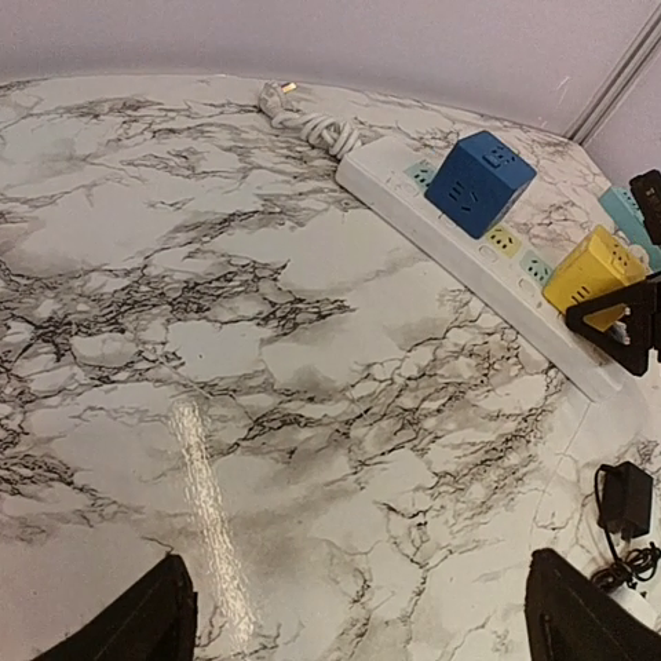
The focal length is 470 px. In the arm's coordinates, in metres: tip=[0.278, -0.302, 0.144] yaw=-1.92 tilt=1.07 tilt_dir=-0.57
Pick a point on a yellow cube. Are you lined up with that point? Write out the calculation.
Yellow cube: pixel (599, 267)
Spot straight below the gripper: (260, 598)
Gap right in the image ≈ 0.210 m
Gap up in the image ≈ 0.206 m
Image right, in the arm's axes = (cos(yaw), sin(yaw)) = (cos(-1.92), sin(-1.92)) = (-0.342, -0.940)
Image up, in the arm's axes = (-sin(yaw), cos(yaw)) = (0.940, -0.342)
Move = gap right × image right + gap up × image up = 0.210 × (-0.342, -0.940) + 0.206 × (0.940, -0.342) = (0.122, -0.268) m
Goal = tip + move = (0.278, -0.302) + (0.122, -0.268) = (0.400, -0.570) m
Length of the move = √(0.122² + (-0.268)²) = 0.294 m
Lined up (within 0.02 m)? 0.294 ≥ 0.02, so no
